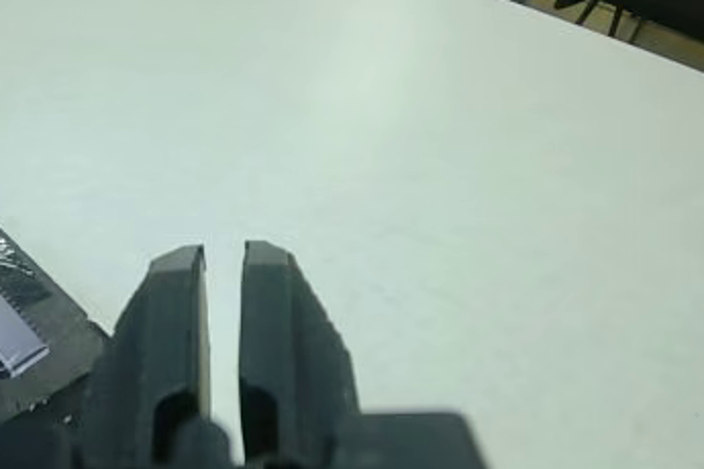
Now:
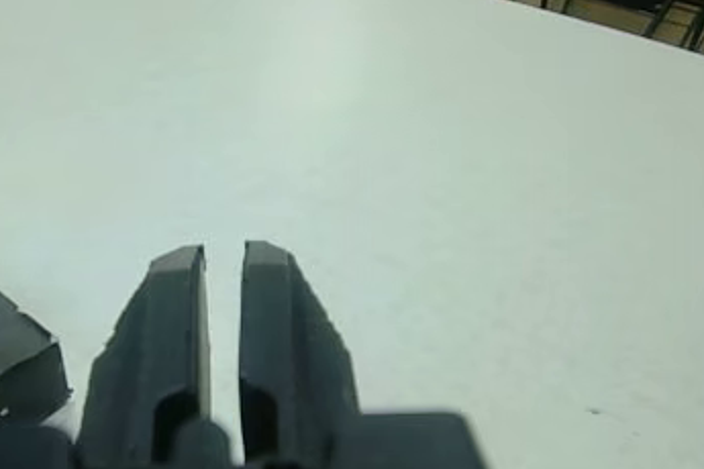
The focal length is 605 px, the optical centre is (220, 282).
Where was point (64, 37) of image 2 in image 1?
[137, 33]
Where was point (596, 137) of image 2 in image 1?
[676, 187]
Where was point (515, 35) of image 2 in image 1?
[595, 69]
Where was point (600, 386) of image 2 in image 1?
[669, 456]
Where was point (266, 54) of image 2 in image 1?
[338, 67]
